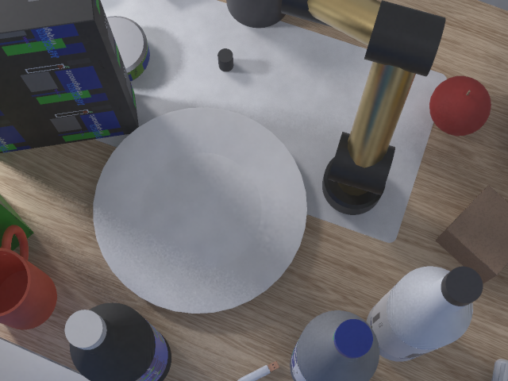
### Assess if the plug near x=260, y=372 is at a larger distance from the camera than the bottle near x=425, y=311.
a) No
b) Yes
b

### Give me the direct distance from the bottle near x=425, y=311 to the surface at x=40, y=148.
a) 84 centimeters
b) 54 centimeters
b

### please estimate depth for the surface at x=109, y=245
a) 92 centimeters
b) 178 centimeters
a

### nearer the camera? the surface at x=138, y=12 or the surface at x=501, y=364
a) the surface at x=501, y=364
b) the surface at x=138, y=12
a

